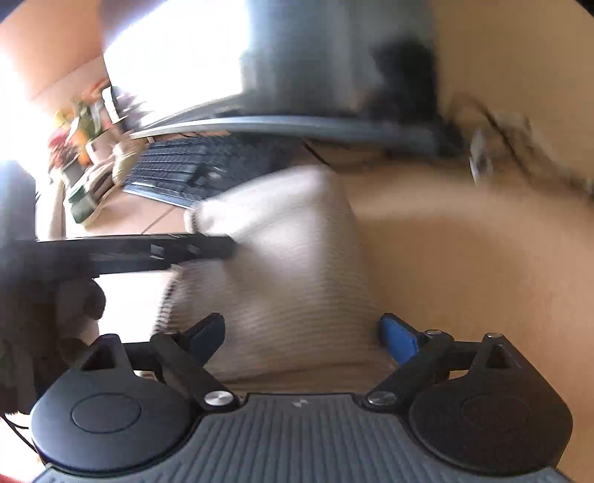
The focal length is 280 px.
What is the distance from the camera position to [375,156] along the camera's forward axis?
342 mm

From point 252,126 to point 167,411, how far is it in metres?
0.284

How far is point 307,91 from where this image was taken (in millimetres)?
205

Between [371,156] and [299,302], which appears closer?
[299,302]

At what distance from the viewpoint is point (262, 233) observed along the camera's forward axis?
0.185 m

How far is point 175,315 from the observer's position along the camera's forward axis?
0.469ft

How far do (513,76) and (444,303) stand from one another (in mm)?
263

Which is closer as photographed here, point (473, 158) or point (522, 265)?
point (522, 265)

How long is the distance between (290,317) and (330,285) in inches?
1.08

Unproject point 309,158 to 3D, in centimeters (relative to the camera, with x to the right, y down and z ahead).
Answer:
(0.8, -12.5, 37.0)

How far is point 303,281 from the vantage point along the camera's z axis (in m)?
0.151

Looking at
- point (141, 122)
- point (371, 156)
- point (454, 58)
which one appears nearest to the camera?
point (454, 58)

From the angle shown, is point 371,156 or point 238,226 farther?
point 371,156

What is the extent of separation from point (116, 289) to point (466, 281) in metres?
0.377

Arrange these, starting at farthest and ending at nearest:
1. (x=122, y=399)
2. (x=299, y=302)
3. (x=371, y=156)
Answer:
(x=371, y=156) > (x=299, y=302) > (x=122, y=399)

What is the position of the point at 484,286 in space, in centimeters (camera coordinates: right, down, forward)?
(14.2, 2.9, 18.6)

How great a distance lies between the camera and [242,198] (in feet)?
0.691

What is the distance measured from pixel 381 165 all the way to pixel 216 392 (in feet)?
1.074

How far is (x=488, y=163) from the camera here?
241mm

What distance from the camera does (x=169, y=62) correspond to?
291 mm

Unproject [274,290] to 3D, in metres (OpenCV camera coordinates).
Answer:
(-0.016, 0.023, 0.153)

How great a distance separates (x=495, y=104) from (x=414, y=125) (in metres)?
0.185

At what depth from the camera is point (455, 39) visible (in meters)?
0.214
